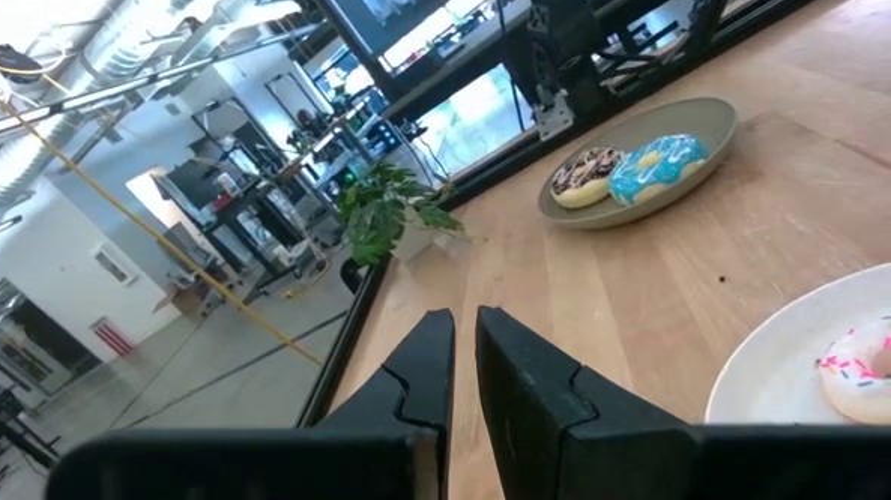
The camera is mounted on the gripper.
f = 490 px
Question: Give the fingertip-relative position of the pink-white sprinkled donut at (855, 362), gripper frame. (Unit: mm)
Answer: Right 176 mm, down 65 mm and forward 77 mm.

Question: Give the fingertip-relative position of the white plate at (765, 392), gripper frame. (Unit: mm)
Answer: Right 156 mm, down 93 mm and forward 92 mm.

